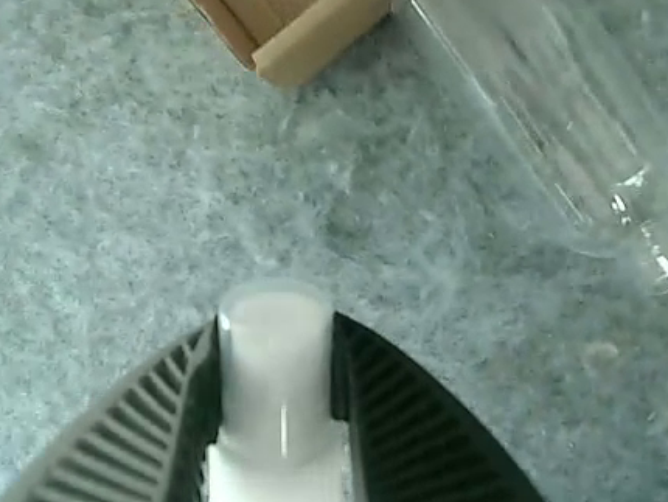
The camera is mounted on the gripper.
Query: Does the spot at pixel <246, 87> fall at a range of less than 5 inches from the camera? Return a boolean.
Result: false
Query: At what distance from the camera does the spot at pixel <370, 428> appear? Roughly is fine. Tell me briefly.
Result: Somewhere near 4 inches.
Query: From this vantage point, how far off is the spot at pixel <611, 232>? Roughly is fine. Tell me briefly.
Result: Depth: 9 inches.
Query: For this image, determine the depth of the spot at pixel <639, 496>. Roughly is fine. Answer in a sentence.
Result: Its depth is about 9 inches.
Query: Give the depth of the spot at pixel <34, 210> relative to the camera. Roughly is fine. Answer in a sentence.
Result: It's about 10 inches away.
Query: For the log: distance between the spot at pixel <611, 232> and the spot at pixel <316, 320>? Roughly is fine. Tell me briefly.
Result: Close to 5 inches.
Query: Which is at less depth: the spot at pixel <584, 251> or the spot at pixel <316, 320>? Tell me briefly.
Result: the spot at pixel <316, 320>
